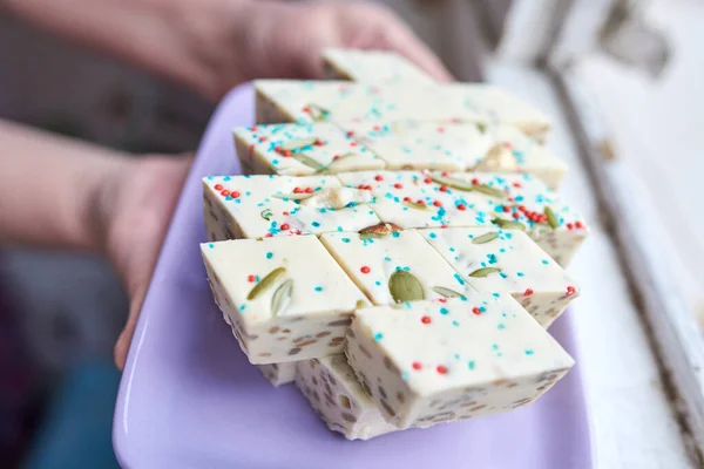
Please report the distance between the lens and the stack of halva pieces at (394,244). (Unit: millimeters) 311 mm
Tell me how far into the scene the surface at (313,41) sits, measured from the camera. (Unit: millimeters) 464 mm
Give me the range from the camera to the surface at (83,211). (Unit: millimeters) 428 mm
